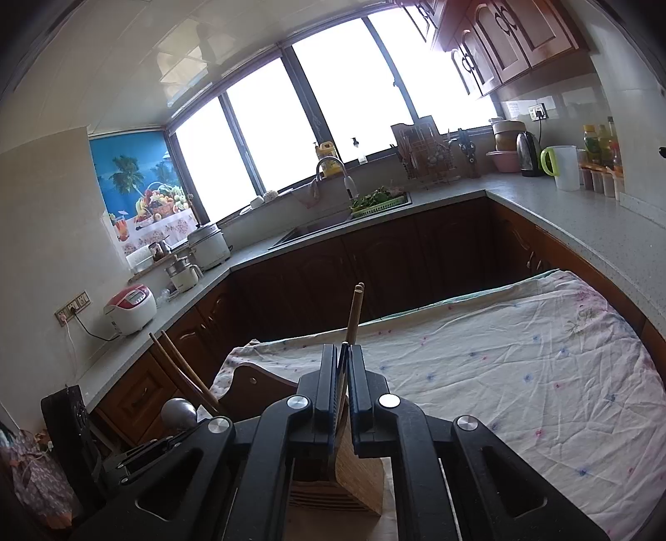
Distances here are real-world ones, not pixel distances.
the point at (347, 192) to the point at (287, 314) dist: 0.8 metres.
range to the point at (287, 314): 1.5 metres.
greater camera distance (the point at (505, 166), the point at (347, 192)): The point at (347, 192).
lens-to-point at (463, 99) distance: 1.2 metres.
